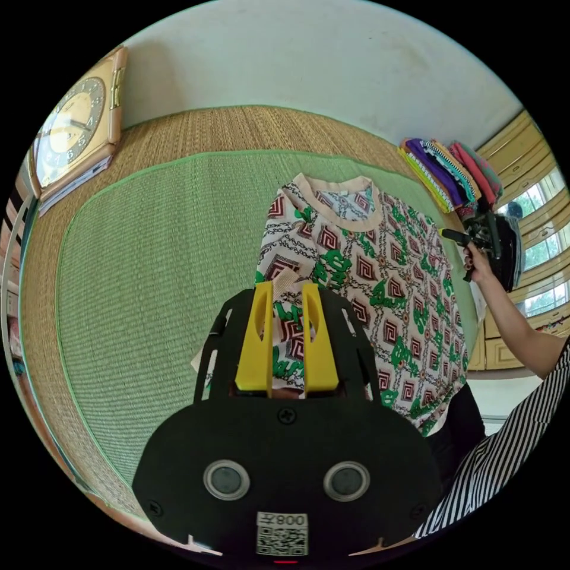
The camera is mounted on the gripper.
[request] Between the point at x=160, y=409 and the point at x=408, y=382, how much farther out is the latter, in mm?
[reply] by 100 millimeters
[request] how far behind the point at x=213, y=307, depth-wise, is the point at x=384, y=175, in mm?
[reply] Roughly 193 millimeters.
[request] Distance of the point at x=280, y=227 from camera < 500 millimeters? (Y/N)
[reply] Y.
